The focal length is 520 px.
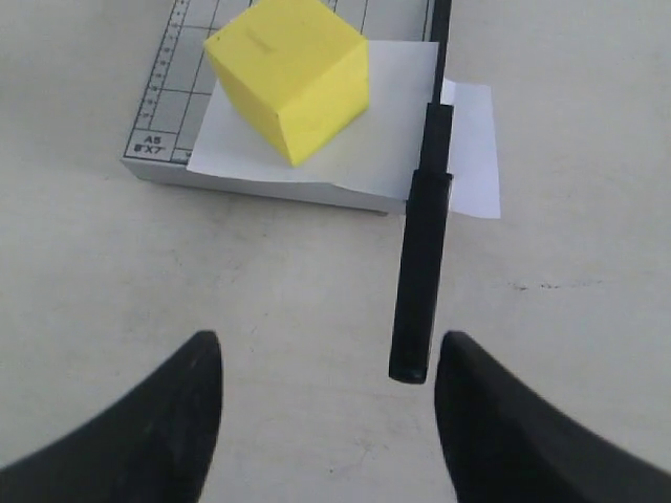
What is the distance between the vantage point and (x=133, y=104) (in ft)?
1.238

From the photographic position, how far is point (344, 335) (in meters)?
0.307

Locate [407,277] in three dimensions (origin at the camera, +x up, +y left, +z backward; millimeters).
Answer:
(-26, -37, -247)

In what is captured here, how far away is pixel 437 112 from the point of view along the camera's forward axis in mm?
287

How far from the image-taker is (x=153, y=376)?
0.094m

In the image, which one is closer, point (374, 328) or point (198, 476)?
point (198, 476)

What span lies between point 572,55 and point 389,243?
0.184 m

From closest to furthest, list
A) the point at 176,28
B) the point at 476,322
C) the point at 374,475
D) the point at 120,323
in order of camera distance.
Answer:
the point at 374,475, the point at 476,322, the point at 120,323, the point at 176,28

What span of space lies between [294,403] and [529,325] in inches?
5.60

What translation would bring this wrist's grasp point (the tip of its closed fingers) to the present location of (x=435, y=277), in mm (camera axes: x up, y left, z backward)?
(8, -50, -126)

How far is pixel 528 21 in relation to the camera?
0.370 meters

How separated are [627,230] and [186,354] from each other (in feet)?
0.965

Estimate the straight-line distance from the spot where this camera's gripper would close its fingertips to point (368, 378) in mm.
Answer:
187

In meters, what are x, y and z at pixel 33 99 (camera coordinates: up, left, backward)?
(0.091, 0.220, -0.388)

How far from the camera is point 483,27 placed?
0.372 metres

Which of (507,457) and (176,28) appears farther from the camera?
(176,28)

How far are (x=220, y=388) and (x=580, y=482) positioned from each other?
0.077 m

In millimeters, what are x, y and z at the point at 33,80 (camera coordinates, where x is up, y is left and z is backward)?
(107, 224, -394)

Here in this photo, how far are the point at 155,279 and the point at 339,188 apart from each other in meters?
0.133

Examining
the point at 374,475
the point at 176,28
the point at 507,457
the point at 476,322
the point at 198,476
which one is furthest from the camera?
the point at 176,28

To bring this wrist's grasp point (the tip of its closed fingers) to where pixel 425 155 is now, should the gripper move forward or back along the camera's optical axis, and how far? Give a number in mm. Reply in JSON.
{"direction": "forward", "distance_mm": 149}

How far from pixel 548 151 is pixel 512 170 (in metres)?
0.027

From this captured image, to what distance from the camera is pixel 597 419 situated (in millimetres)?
279

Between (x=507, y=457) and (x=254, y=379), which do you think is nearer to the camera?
(x=507, y=457)

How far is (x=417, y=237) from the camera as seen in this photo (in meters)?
0.254

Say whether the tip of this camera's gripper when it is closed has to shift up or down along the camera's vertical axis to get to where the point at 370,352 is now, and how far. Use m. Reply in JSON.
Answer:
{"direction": "down", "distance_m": 0.042}

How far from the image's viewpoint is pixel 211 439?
11.0 cm
